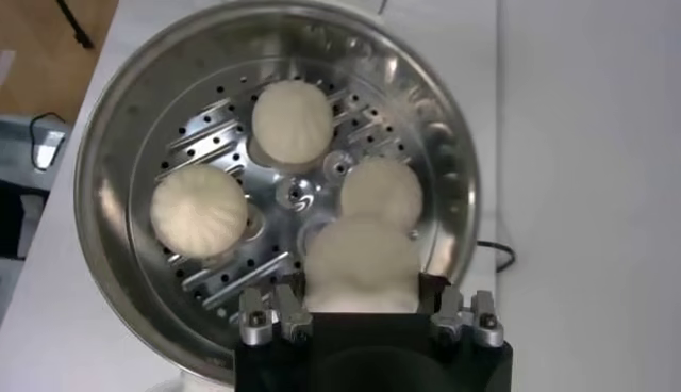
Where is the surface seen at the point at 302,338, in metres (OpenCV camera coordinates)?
(-0.018, 0.060, 0.147)

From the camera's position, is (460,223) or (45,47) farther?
(45,47)

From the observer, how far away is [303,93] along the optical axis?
1.003ft

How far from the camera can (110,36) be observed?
0.485 meters

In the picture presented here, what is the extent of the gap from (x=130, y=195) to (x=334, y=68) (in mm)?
225

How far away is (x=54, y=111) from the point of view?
1176 mm

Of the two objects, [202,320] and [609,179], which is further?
[609,179]

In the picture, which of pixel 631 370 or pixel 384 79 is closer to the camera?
pixel 384 79

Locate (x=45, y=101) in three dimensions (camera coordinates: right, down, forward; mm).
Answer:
(-1023, -327, 1181)

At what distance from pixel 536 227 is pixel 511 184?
0.245ft

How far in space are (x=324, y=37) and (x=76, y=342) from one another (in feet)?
1.399

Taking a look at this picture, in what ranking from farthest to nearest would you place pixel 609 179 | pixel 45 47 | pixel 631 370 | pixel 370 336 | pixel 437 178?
pixel 45 47, pixel 609 179, pixel 631 370, pixel 437 178, pixel 370 336

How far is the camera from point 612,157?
585mm

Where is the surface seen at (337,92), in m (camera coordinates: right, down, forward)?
(-0.007, -0.108, 0.358)

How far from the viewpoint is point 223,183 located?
0.280 metres

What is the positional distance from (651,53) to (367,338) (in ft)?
2.719

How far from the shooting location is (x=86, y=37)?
1211 mm

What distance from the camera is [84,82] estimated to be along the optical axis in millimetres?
1214

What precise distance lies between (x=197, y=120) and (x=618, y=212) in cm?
63.9

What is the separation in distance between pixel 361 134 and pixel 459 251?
0.150 meters

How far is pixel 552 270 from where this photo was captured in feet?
1.698

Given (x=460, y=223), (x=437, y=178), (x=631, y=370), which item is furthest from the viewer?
(x=631, y=370)

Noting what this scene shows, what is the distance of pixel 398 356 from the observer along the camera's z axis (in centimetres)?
13.4
